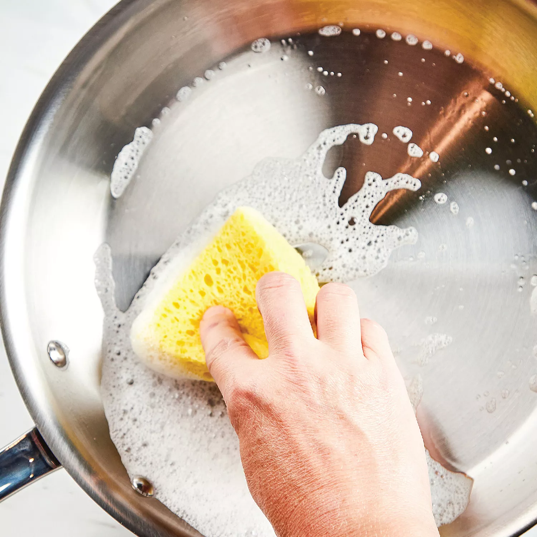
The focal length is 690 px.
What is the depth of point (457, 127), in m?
0.393
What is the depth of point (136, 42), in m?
0.361
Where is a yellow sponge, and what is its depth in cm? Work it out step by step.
Position in the image: (216, 288)
Edges: (143, 360), (283, 238)
Apparent span = sqrt((283 - 143)**2 + (360 - 238)**2) = 186 px
True span ~ 9.2 cm
Distance from the camera = focal length * true span / apparent span = 690 * 9.2 / 186 = 34.1 cm
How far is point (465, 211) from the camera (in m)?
0.385
